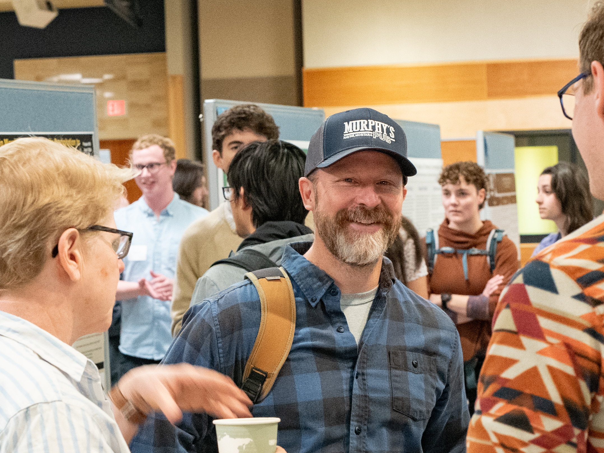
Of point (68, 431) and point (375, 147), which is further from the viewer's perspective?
point (375, 147)

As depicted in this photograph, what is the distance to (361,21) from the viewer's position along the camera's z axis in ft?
45.3

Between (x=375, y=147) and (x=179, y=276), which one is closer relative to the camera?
(x=375, y=147)

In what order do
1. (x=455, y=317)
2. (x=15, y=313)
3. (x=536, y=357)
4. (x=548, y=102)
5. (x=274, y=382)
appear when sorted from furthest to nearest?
1. (x=548, y=102)
2. (x=455, y=317)
3. (x=274, y=382)
4. (x=15, y=313)
5. (x=536, y=357)

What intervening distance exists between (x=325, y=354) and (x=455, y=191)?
4340 millimetres

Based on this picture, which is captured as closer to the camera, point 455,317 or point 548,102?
point 455,317

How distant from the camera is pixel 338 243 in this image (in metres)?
2.37

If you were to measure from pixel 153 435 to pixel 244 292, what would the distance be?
0.32 metres

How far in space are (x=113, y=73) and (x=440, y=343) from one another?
12351 mm

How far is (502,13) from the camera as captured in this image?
44.1ft

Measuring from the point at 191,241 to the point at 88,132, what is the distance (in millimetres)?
705

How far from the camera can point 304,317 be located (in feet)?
7.62

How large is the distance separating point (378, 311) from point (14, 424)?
103 centimetres

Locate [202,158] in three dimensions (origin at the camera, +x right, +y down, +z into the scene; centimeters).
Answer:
(-105, -71, 1387)

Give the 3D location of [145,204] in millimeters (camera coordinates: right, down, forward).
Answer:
(-822, -113, 6923)

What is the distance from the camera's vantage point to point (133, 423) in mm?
1932

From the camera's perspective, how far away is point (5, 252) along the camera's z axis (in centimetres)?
165

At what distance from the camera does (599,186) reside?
1.51 meters

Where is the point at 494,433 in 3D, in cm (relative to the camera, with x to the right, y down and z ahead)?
(20, 21, 132)

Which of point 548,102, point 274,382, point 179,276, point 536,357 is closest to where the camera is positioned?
point 536,357

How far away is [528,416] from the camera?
1298mm

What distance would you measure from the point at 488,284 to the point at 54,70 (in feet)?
30.2

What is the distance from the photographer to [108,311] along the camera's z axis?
1762 millimetres
